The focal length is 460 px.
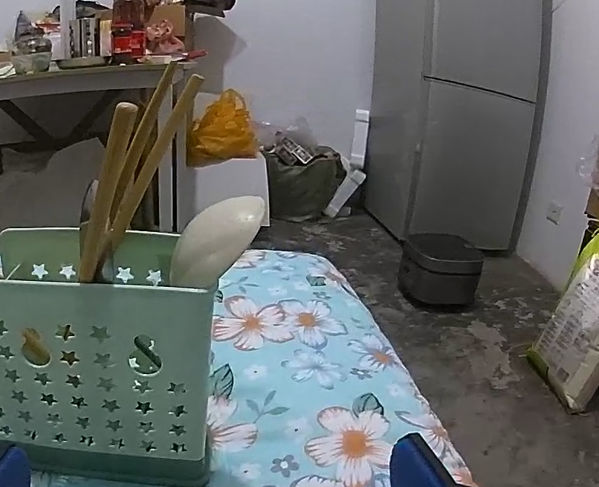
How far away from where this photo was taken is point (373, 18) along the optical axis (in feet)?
7.096

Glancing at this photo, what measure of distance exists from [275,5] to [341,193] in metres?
1.003

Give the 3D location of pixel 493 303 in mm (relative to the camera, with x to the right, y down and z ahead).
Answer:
(765, 203, 1663)

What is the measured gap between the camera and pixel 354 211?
2.401 meters

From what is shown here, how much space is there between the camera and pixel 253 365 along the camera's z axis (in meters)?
0.347

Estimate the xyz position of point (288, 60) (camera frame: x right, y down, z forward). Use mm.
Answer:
(-20, -925, 2191)

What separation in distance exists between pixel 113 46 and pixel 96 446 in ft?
4.486

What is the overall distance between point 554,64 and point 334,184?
127.9 centimetres

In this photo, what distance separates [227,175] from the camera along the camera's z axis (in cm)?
185.5

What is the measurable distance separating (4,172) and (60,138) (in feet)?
1.594

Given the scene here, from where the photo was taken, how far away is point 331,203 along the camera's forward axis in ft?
7.395

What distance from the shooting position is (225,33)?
2088 mm

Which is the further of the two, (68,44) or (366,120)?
(366,120)

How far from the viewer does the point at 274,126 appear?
215.4 centimetres

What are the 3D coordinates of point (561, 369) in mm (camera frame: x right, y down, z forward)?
(783, 321, 1144)

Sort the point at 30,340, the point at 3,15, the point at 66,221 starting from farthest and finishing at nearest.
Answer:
the point at 3,15 > the point at 66,221 > the point at 30,340

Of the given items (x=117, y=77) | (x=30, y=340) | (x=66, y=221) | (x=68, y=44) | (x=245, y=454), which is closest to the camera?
(x=30, y=340)

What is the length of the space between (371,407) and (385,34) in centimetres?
211.5

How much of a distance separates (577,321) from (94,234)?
4.309ft

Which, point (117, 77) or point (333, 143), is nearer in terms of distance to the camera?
point (117, 77)

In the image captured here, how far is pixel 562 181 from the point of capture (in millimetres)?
1863

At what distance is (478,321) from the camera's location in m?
1.517

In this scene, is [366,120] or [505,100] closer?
[505,100]
